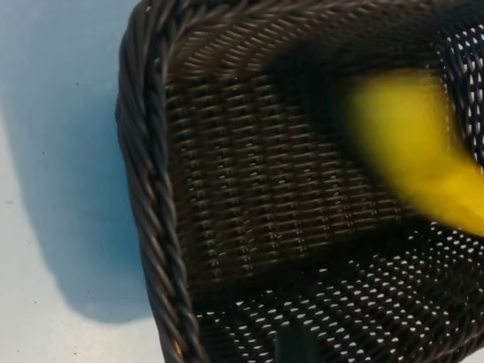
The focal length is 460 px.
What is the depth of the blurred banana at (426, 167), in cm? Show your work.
Actual span ≈ 9.4 cm
Opposite edges: (379, 75), (458, 228)
Span in the image = √((458 − 379)² + (228 − 75)²) = 172 px
Distance = focal length × actual span / span in the image = 460 × 9.4 / 172 = 25.1 cm
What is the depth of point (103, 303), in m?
0.214
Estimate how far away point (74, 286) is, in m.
0.208
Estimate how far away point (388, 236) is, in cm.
25.5
